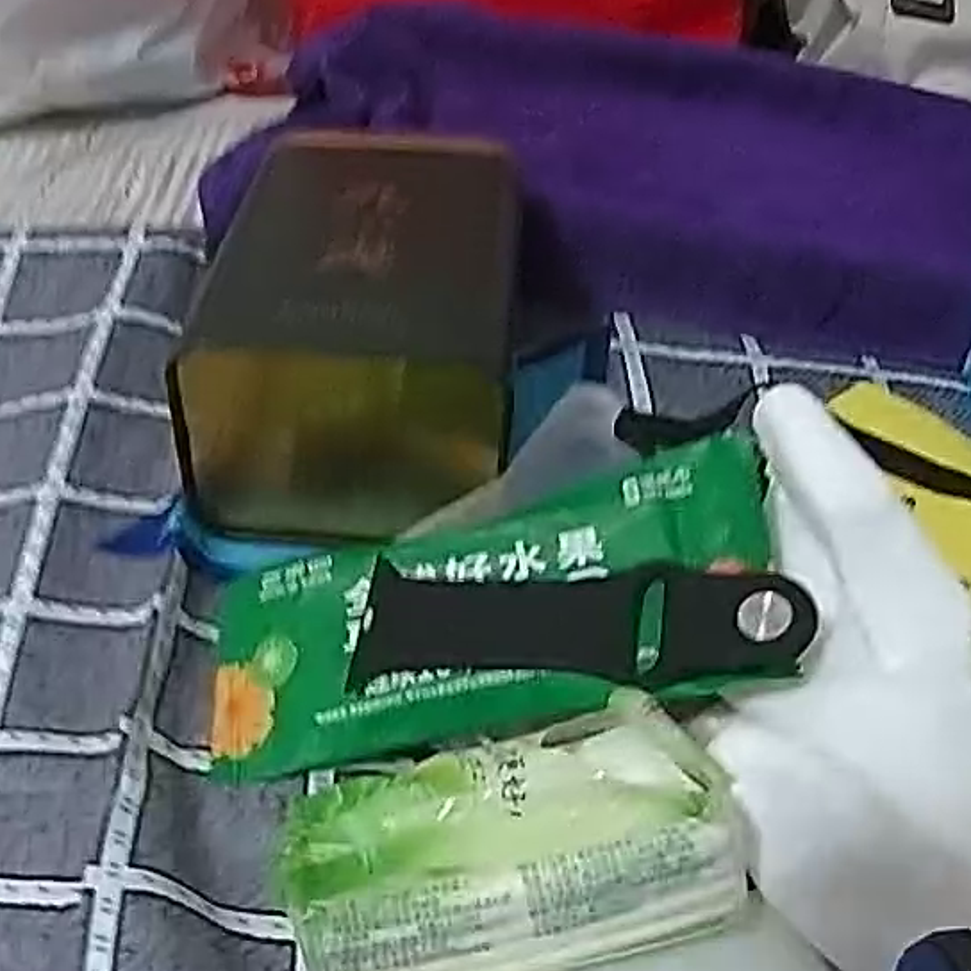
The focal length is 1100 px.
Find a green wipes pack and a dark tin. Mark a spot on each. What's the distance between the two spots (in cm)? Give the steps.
Green wipes pack: at (509, 877), depth ~ 16.9 cm
Dark tin: at (357, 359), depth ~ 24.0 cm
Gap across the image ~ 10.3 cm
Depth gap = 24.0 - 16.9 = 7.1 cm
Total distance = sqrt(gap across the image**2 + depth gap**2) = sqrt(10.3**2 + 7.1**2) = 12.5 cm
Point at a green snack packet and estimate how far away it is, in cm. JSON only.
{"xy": [291, 670], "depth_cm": 24.0}
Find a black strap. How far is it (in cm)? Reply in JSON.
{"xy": [580, 627], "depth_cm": 21.7}
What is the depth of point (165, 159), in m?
0.44
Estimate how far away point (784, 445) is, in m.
0.22
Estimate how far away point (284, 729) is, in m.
0.23
